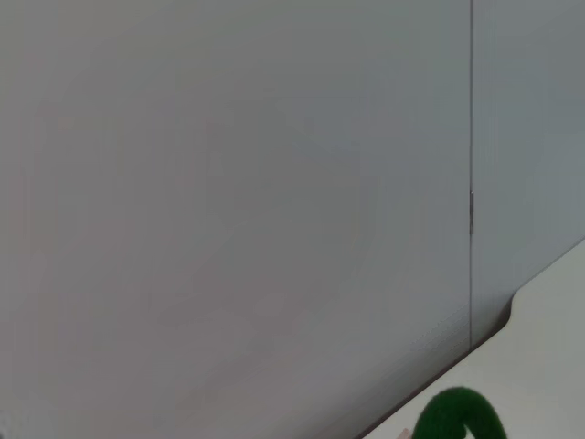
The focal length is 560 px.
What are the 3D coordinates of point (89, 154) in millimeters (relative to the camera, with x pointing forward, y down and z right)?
(280, -34, -99)

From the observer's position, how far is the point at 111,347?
1.094ft

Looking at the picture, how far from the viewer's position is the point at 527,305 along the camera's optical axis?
1.885ft

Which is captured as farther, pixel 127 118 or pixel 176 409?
pixel 176 409

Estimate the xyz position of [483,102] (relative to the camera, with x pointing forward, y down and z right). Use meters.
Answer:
(0.441, -0.094, 0.155)

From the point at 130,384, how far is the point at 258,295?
0.099 metres

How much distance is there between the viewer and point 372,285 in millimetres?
453

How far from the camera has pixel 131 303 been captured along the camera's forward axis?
32.8cm

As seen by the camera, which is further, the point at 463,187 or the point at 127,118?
the point at 463,187

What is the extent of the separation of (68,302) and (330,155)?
185 mm

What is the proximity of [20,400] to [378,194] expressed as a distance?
268 millimetres

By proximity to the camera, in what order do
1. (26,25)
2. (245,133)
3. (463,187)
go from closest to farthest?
1. (26,25)
2. (245,133)
3. (463,187)

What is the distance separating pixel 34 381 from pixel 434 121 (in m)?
0.318

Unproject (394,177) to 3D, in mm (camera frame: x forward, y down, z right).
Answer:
(417, -33, 81)

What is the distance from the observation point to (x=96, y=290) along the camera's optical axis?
1.022 ft

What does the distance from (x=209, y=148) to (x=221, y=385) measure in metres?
0.179

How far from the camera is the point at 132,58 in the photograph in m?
0.274

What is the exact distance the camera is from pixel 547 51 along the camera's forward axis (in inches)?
18.18

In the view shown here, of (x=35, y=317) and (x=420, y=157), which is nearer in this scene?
(x=35, y=317)

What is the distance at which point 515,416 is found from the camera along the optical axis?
18.65 inches

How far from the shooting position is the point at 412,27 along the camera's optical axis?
14.56 inches

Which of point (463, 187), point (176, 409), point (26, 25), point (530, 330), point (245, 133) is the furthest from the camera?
point (530, 330)

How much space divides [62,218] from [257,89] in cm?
12.7
